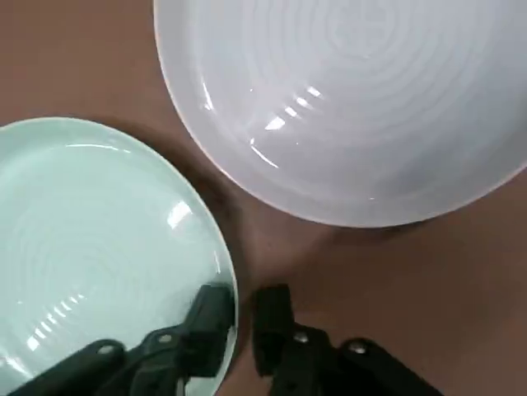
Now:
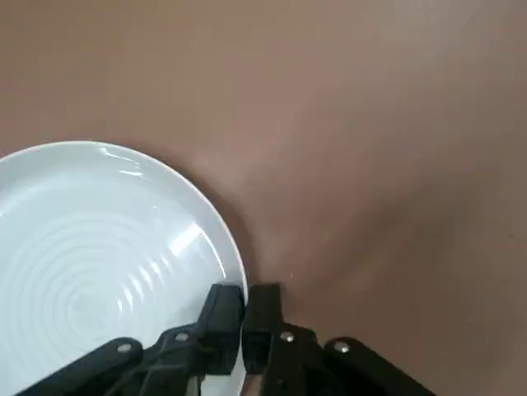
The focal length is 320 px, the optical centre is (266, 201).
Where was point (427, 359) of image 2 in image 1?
out of view
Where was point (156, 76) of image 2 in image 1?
out of view
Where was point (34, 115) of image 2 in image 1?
out of view
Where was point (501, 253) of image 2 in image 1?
out of view
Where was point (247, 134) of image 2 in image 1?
out of view
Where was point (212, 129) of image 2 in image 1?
out of view
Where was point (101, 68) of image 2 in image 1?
out of view
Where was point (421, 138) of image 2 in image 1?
out of view
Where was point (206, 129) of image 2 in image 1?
out of view
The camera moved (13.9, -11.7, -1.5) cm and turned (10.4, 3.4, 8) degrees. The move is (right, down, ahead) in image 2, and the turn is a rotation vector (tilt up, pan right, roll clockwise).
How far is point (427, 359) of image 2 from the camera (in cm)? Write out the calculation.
Same point in image 1: out of view, so can't triangulate
Estimated depth ≈ 16.4 cm
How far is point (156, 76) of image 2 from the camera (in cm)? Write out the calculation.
Same point in image 1: out of view, so can't triangulate
Estimated depth ≈ 18.0 cm
